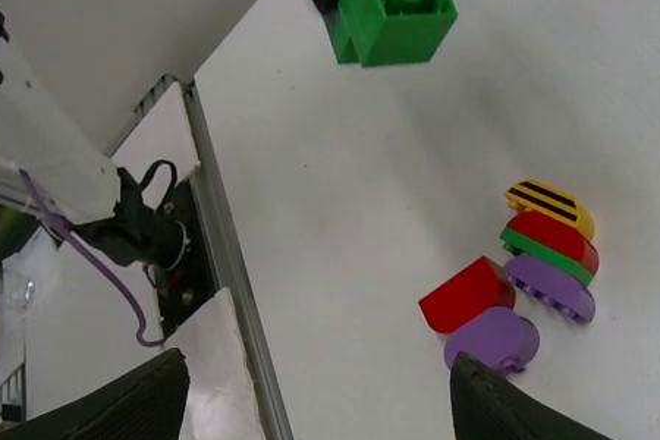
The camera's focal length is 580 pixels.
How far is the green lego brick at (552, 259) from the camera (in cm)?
39.2
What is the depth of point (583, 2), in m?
0.458
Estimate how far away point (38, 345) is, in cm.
96.5
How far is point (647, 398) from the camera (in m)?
0.359
